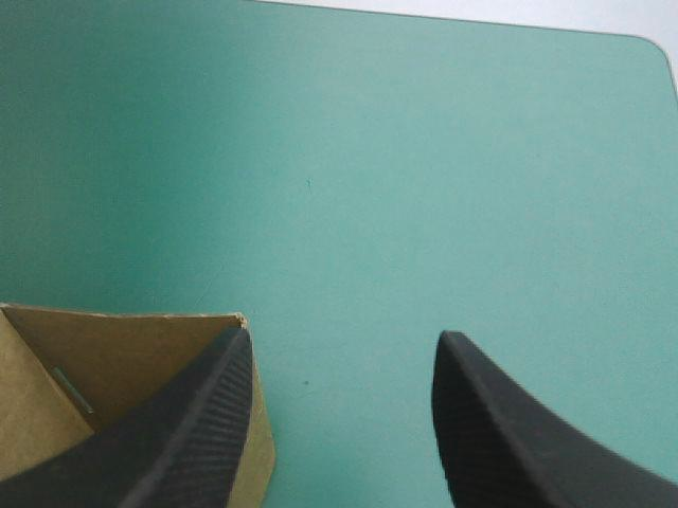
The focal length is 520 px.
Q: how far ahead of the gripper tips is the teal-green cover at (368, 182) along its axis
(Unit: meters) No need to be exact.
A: 0.35 m ahead.
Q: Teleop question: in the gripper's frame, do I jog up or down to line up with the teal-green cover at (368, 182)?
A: Go down.
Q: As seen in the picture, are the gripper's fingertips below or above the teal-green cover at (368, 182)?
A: In the picture, the gripper's fingertips are below the teal-green cover at (368, 182).
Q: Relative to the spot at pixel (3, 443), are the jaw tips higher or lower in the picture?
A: The jaw tips are higher in the picture.
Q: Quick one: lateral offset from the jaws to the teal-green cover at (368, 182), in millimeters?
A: For the teal-green cover at (368, 182): 25 mm right.
